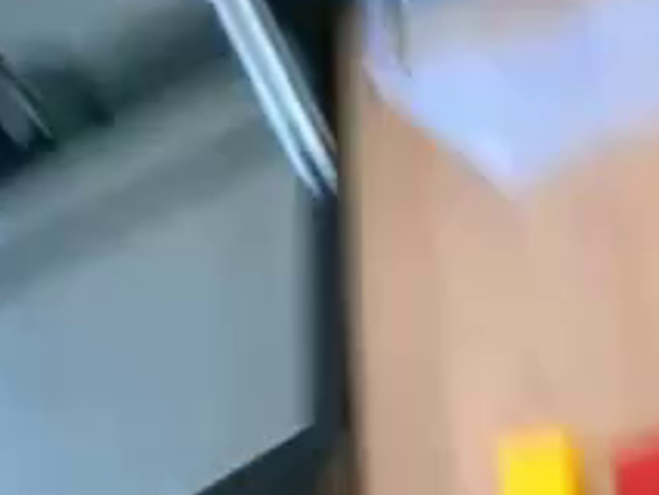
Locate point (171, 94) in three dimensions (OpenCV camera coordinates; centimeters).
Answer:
(-9.1, -9.2, 63.5)

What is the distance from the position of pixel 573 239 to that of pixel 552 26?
92mm

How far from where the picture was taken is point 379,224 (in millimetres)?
486

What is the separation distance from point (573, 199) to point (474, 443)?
0.114m

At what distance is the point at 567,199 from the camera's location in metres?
0.424

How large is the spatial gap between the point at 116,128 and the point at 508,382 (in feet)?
1.153

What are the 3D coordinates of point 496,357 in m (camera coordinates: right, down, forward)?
(0.070, 0.046, 0.408)

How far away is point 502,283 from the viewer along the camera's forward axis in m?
0.425

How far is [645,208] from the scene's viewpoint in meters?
0.398

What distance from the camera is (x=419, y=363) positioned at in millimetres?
432

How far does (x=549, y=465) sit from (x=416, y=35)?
227mm

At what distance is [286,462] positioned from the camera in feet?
0.319

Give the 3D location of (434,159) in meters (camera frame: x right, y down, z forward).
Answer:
(0.053, -0.043, 0.486)

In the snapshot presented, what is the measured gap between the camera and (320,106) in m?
0.546

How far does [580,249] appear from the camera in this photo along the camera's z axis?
409mm

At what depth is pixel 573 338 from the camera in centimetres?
39.0
